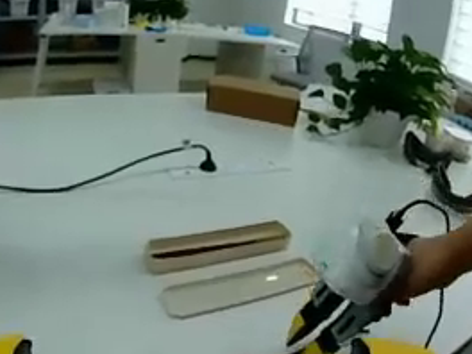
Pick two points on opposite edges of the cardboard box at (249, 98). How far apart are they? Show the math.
Physical size ≈ 29.4 cm
Edge pixels: (208, 90), (298, 108)
Size in the image = √((298 − 208)² + (108 − 90)²) = 92 px
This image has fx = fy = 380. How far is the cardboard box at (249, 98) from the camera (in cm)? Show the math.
Distance = focal length × physical size / size in the image = 380 × 29.4 / 92 = 121.4 cm
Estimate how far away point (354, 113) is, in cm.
111.1
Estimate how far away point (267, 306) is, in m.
0.491
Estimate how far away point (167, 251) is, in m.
0.549
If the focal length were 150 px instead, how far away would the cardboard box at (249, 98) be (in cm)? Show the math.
Distance = focal length × physical size / size in the image = 150 × 29.4 / 92 = 47.9 cm
